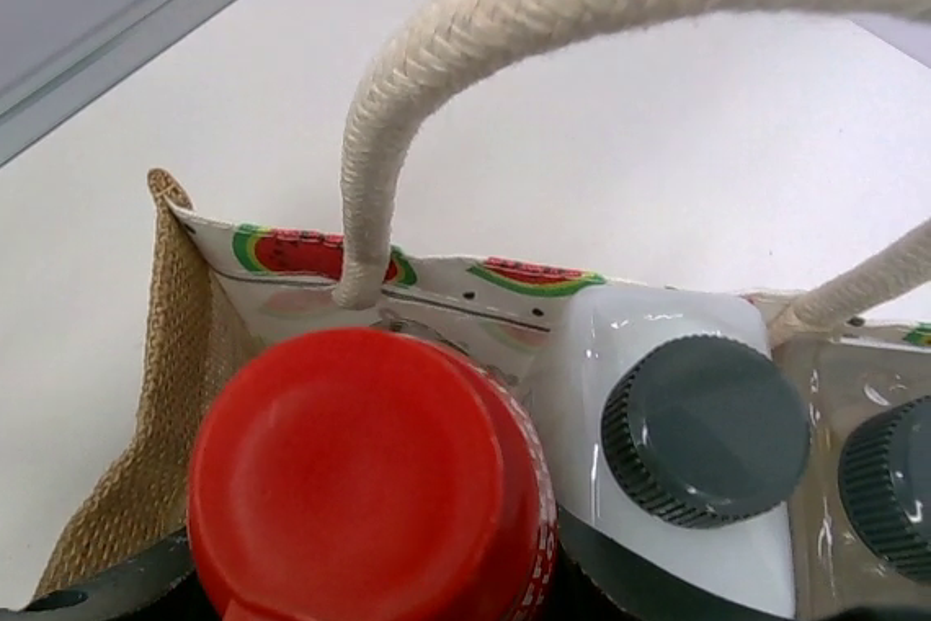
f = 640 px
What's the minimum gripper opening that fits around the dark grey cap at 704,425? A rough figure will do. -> 4 cm
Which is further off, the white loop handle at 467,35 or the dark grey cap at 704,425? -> The dark grey cap
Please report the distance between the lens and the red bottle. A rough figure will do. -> 7 cm
